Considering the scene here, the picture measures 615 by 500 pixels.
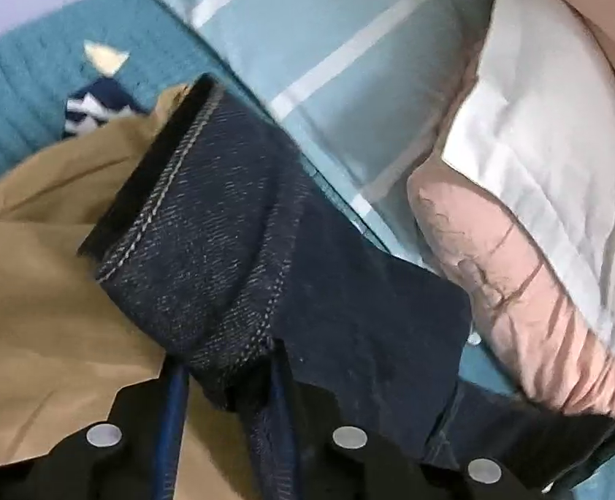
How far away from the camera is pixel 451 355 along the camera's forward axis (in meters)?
0.194

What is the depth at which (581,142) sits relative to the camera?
1.029 feet

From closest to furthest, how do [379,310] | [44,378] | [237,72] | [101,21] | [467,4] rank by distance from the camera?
1. [44,378]
2. [379,310]
3. [101,21]
4. [237,72]
5. [467,4]

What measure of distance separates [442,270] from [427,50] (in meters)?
0.218

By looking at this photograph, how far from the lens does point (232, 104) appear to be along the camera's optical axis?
0.150 m

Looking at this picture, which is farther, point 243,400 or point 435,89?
point 435,89

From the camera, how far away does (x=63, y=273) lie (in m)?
0.150

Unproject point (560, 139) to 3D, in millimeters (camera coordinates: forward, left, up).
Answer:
(309, -206, 83)

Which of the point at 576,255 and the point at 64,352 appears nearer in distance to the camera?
the point at 64,352

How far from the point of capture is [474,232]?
0.351 metres

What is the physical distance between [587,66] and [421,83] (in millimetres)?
166

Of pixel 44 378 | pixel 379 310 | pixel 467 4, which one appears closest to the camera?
pixel 44 378

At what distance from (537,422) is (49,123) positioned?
0.525 m

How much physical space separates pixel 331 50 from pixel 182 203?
0.277 meters

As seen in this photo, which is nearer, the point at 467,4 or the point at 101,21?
the point at 101,21

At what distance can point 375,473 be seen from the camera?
69mm

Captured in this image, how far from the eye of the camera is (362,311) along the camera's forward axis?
169 mm

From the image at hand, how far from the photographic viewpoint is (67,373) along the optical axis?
0.137 m

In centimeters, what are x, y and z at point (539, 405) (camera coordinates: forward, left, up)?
(43.3, -26.7, -17.1)

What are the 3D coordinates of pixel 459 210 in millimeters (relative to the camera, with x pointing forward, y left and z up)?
(344, -123, 31)

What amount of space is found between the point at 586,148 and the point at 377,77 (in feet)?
0.642

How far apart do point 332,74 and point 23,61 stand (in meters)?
0.247

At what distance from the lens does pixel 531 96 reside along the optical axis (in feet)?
0.981
